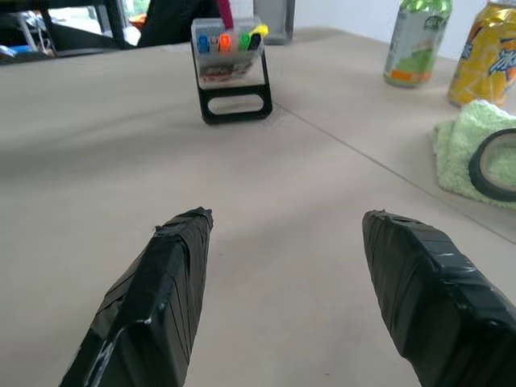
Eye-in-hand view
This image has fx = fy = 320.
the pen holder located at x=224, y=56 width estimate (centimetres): 7.8
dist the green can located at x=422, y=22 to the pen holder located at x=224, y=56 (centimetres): 24.4
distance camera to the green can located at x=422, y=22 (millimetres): 371
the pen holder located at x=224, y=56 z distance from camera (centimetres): 31.4
